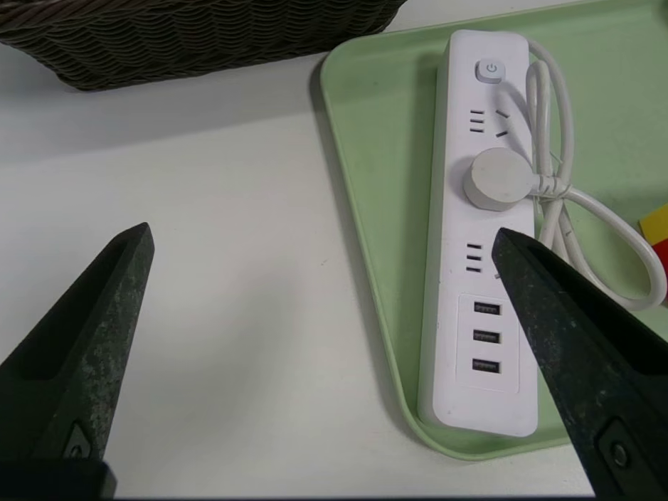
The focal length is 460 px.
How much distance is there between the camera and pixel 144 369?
0.800 feet

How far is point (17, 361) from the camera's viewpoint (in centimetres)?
7.0

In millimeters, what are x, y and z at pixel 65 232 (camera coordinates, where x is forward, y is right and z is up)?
(270, -168, 11)

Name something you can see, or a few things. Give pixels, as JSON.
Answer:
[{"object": "power strip", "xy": [481, 243]}]

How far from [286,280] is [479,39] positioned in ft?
0.629

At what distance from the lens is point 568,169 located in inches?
10.29

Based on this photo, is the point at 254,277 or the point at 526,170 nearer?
the point at 526,170

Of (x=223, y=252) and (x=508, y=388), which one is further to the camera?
(x=223, y=252)

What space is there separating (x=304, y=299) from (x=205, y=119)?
0.143 metres

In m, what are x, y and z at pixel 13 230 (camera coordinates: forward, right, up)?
(0.268, -0.202, 0.012)

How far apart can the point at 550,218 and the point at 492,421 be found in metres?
0.108

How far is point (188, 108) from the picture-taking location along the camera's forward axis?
307 mm

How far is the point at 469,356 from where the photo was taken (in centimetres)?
22.5

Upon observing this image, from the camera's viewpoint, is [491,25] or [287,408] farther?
[491,25]

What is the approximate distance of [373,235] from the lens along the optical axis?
0.912ft

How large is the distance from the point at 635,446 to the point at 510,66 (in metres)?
0.262

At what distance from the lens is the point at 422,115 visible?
0.311 metres

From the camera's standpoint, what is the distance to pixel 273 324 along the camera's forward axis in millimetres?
257
